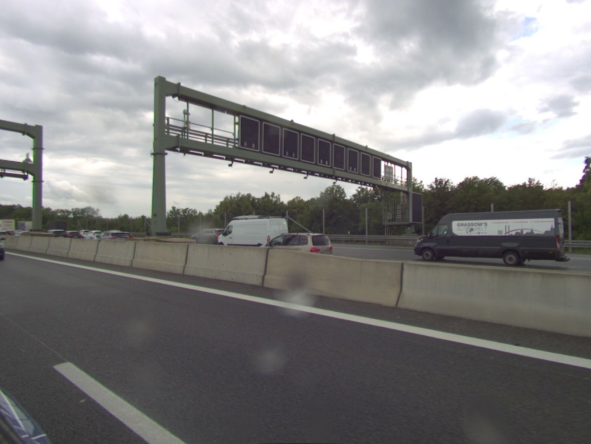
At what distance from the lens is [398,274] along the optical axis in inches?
262

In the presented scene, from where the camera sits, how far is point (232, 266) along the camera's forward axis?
9.67 meters

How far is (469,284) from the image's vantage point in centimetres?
586

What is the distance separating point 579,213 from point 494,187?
20679 millimetres

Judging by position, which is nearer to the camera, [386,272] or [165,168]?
[386,272]

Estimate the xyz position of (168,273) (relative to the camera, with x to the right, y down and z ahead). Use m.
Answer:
(-3.99, 1.58, 11.72)

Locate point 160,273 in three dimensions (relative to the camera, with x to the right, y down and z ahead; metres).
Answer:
(-4.23, 1.58, 11.67)

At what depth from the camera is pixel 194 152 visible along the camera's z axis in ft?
62.3

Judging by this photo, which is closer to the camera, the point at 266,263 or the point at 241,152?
the point at 266,263

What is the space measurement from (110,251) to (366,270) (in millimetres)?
11759

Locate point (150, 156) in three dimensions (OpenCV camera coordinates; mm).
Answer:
(-6770, -2988, 17327)

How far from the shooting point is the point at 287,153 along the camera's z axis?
78.6 ft

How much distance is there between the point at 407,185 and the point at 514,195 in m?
33.8

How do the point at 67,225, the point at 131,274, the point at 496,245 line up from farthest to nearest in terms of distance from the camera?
1. the point at 67,225
2. the point at 496,245
3. the point at 131,274

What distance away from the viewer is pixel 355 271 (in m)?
7.31

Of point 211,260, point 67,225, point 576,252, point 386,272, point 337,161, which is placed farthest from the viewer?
point 67,225

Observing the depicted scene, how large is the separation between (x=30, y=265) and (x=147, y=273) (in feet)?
20.8

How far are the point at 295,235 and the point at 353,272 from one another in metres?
10.2

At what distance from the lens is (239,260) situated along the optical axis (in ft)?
31.4

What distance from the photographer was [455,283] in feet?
19.7

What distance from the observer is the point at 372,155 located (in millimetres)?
31923

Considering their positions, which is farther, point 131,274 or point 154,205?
point 154,205

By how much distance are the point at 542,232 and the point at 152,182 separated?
1814 centimetres
